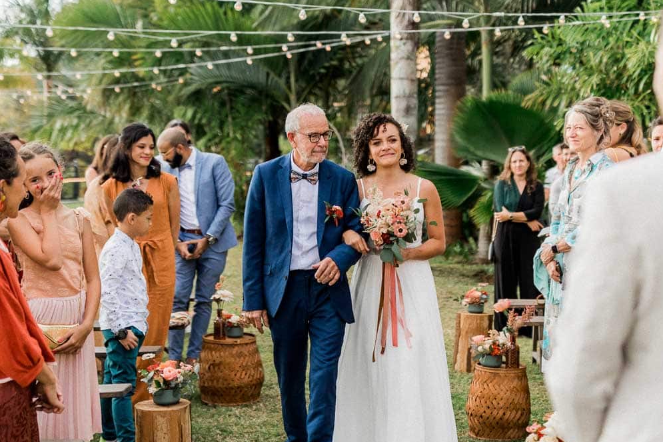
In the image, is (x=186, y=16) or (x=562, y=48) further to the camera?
(x=186, y=16)

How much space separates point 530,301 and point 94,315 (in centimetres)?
426

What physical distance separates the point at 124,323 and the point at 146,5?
1681 cm

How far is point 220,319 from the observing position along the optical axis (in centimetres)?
708

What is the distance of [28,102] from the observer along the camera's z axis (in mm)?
31368

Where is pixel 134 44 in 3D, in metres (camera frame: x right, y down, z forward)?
(-4.32, -3.87, 19.26)

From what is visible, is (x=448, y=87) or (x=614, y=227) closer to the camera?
(x=614, y=227)

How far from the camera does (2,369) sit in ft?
11.2

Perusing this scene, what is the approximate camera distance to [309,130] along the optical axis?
4909 millimetres

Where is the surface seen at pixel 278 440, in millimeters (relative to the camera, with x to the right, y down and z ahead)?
(-360, 1479, 5943)

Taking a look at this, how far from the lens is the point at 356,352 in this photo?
530 cm

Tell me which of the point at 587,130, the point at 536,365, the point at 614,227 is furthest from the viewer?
the point at 536,365

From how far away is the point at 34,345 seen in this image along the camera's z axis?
3.49m

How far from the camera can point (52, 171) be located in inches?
185

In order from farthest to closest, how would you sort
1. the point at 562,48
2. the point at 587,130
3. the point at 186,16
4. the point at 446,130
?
1. the point at 186,16
2. the point at 446,130
3. the point at 562,48
4. the point at 587,130

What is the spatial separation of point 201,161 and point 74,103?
48.6 feet

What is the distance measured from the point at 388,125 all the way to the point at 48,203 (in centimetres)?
198

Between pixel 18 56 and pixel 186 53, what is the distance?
18174 mm

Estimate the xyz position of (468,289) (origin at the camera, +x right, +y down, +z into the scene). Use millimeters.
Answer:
(1934, 957, 12370)

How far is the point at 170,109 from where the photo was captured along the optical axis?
20.1 meters

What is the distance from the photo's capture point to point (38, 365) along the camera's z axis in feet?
11.5

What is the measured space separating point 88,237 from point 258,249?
3.07 ft
